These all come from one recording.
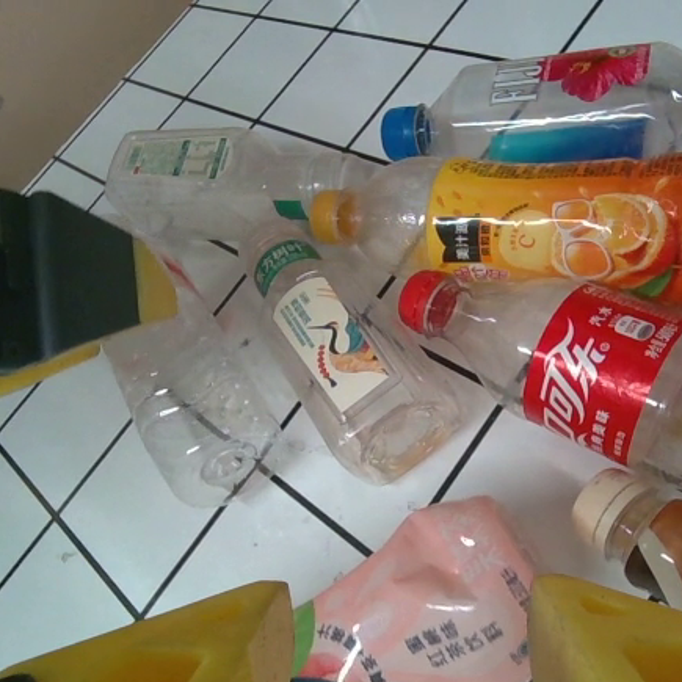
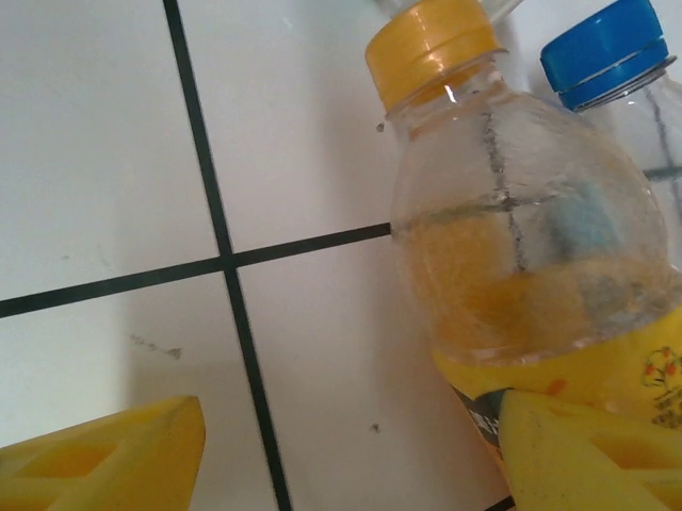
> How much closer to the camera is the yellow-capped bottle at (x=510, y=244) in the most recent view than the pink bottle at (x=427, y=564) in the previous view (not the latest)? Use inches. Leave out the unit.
5.3
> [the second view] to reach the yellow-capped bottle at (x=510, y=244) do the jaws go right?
Yes.
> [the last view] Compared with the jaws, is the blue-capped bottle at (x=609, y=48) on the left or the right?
right
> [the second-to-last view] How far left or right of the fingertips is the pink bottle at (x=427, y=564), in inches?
right: 0.4
